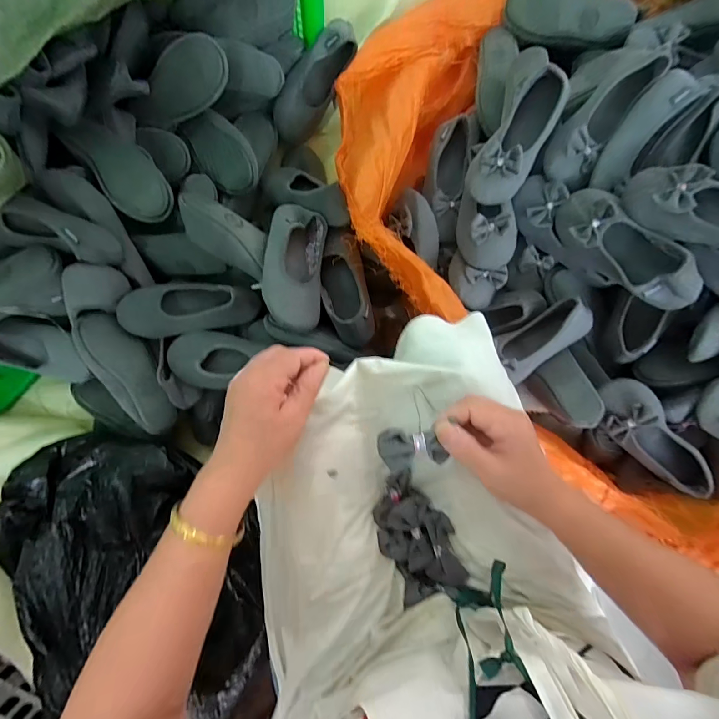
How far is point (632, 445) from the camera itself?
614mm

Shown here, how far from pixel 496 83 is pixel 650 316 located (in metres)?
0.55

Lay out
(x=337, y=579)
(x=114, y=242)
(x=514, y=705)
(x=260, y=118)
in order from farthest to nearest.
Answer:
1. (x=260, y=118)
2. (x=114, y=242)
3. (x=337, y=579)
4. (x=514, y=705)

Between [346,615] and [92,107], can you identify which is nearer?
[346,615]

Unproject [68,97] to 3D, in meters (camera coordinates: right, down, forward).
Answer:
(-0.455, -0.409, 0.572)

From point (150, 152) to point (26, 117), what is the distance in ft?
0.58

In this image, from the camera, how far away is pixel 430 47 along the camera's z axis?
2.364 ft

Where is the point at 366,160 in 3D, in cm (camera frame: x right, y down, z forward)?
(1.1, -32.6, 60.0)

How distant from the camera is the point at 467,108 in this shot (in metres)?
0.78

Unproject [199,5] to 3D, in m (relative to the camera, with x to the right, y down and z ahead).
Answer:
(-0.292, -0.645, 0.667)

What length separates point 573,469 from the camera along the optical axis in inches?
22.21

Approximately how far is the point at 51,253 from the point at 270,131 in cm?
47.0

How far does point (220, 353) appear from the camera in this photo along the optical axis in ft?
2.11

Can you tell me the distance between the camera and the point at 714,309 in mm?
598

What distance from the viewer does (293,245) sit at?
0.63m

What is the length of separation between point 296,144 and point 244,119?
0.11m

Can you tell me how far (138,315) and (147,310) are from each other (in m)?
0.02

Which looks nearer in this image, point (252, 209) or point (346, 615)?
point (346, 615)

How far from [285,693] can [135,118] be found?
0.93 m

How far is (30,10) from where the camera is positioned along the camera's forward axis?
49.4 cm

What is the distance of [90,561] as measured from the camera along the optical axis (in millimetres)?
568

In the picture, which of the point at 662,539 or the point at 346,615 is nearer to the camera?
the point at 346,615

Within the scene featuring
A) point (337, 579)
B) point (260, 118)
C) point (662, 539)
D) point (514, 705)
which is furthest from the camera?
point (260, 118)
